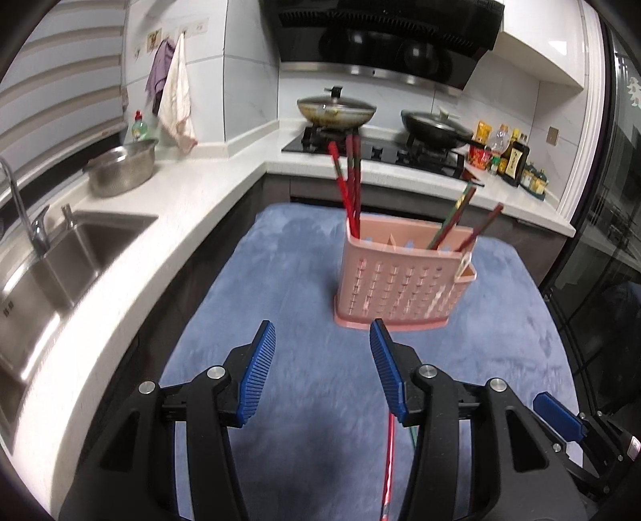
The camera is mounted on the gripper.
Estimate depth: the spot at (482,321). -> 36.1 centimetres
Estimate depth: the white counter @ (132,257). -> 33.4 centimetres
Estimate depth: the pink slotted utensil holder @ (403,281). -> 28.4 centimetres
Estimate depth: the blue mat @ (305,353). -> 31.3 centimetres
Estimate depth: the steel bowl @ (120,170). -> 48.2 centimetres
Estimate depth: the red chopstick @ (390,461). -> 20.1 centimetres
